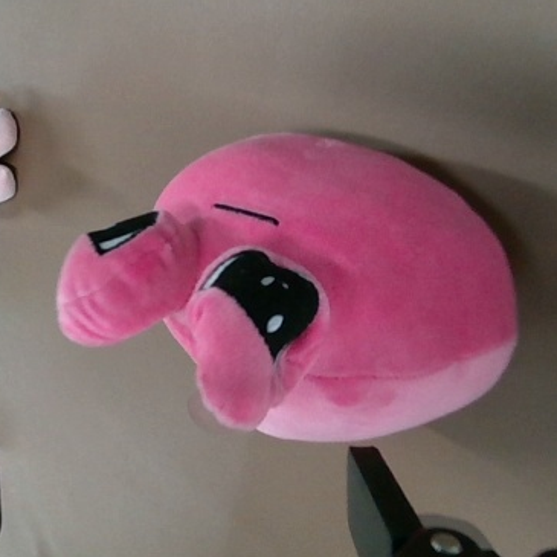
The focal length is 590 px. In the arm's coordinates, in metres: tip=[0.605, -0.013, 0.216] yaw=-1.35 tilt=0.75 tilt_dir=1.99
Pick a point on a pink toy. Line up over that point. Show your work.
Pink toy: at (333, 290)
Spot straight below the gripper: (246, 413)
Error right in the image ≈ 0.001 m
Error up in the image ≈ 0.028 m
Image right, in the arm's axes = (cos(yaw), sin(yaw)) = (cos(-1.35), sin(-1.35)) = (0.219, -0.976)
Image up, in the arm's axes = (-sin(yaw), cos(yaw)) = (0.976, 0.219)
Move = error right × image right + error up × image up = 0.001 × (0.219, -0.976) + 0.028 × (0.976, 0.219) = (0.028, 0.005) m
Target = tip + move = (0.605, -0.013) + (0.028, 0.005) = (0.633, -0.008) m
Distance to move = √(0.028² + 0.005²) = 0.028 m
Already lined up (within 0.02 m)? 0.028 ≥ 0.02, so no
